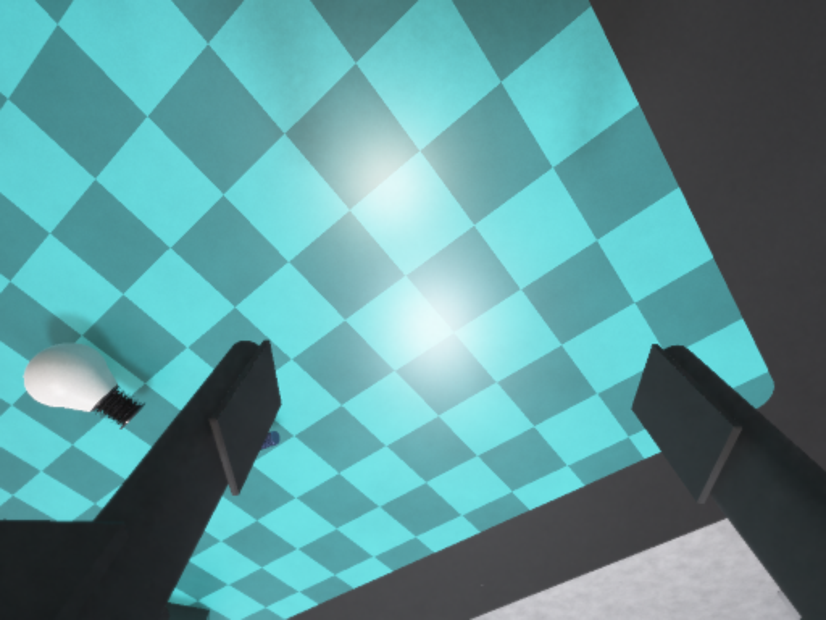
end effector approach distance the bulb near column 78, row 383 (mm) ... 65
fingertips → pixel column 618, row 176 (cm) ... 12
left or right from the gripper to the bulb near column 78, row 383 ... left
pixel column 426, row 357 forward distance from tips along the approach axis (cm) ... 9
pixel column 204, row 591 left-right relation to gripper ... left
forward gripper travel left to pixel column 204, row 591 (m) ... 0.09
